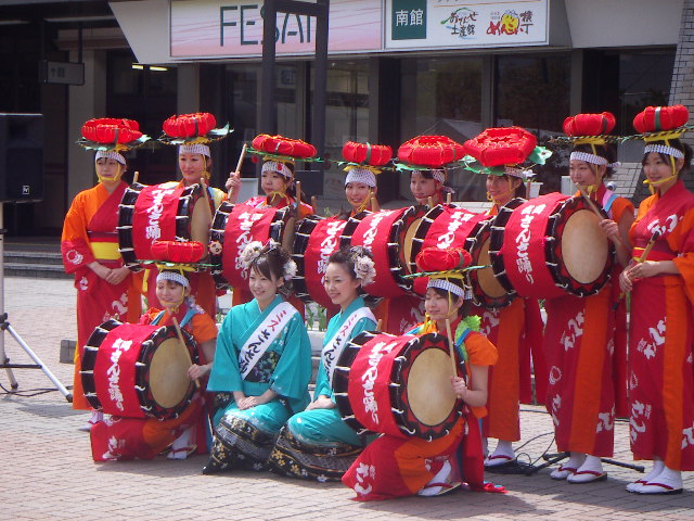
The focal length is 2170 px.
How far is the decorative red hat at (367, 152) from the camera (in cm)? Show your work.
Endpoints: (341, 152), (392, 157)
Actual size ≈ 27.3 cm
Size in the image = √((392 − 341)² + (157 − 152)²) = 51 px
Distance = focal length × actual size ÷ size in the image = 2170 × 27.3 ÷ 51 = 1161.6 cm
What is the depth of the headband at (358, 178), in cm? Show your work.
Endpoints: (345, 178), (376, 180)
Actual size ≈ 17.0 cm
Size in the image = √((376 − 345)² + (180 − 178)²) = 31 px
Distance = focal length × actual size ÷ size in the image = 2170 × 17.0 ÷ 31 = 1190.0 cm
